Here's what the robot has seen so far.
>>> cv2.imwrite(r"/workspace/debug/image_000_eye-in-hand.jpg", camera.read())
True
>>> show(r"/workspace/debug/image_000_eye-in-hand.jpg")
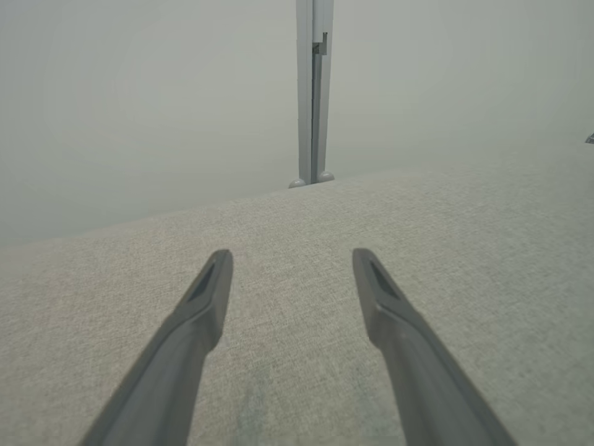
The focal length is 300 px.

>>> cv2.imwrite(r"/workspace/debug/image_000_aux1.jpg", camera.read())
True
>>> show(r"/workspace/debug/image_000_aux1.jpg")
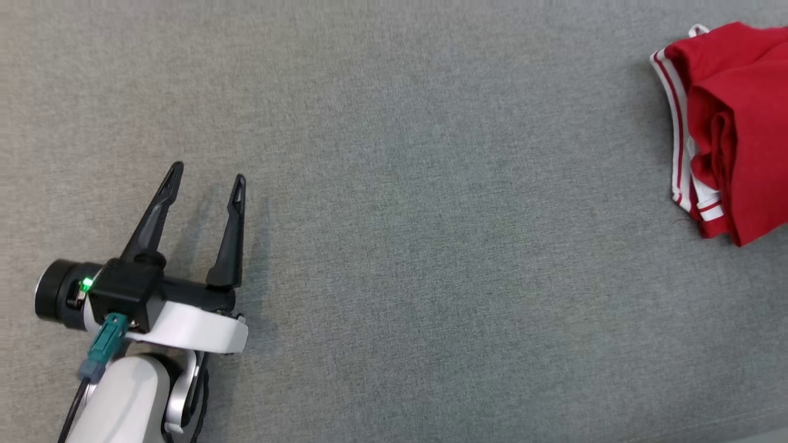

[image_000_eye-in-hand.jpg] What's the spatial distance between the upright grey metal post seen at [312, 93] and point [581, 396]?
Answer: About 578mm, straight-line.
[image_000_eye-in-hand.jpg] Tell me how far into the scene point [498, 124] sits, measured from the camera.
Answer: Roughly 804mm from the viewpoint.
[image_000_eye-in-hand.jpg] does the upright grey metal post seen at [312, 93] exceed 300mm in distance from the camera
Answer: Yes.
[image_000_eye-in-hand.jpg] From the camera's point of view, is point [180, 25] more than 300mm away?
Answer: Yes.
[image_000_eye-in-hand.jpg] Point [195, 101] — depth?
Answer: Roughly 512mm.
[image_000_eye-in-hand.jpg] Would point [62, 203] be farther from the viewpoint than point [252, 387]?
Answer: Yes.
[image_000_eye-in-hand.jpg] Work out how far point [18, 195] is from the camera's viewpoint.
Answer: That's 474mm.
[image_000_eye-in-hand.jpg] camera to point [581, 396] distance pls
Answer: 126mm or so.
